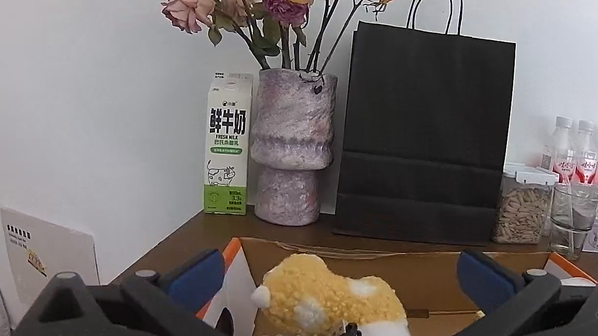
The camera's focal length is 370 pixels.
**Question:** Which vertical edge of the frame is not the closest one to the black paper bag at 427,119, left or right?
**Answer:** left

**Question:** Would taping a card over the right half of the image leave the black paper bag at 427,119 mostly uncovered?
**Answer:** no

